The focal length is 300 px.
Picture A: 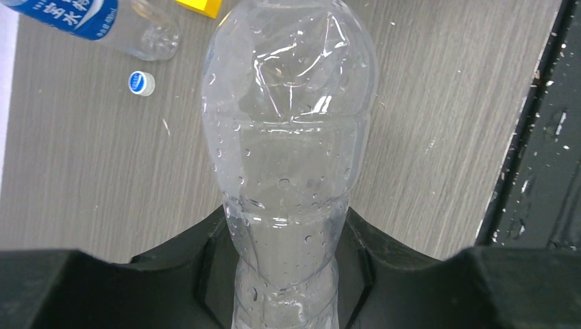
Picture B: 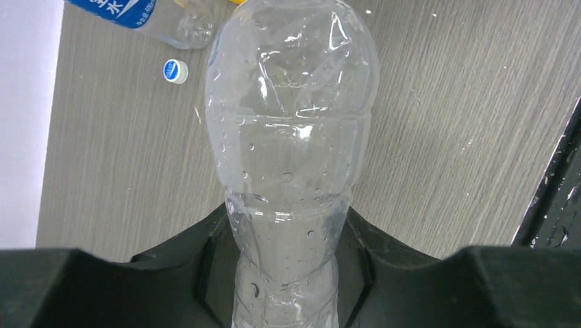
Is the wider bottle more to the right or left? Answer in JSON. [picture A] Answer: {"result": "left"}
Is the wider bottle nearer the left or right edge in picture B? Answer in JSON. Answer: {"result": "left"}
